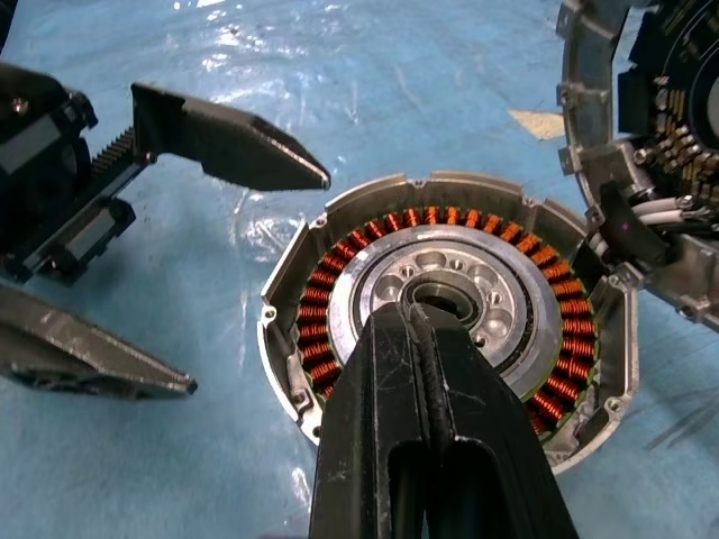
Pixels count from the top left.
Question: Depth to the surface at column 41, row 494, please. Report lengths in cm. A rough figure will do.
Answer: 13 centimeters

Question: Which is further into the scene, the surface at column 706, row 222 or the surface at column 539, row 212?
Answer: the surface at column 539, row 212

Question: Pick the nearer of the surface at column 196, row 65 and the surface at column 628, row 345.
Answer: the surface at column 628, row 345

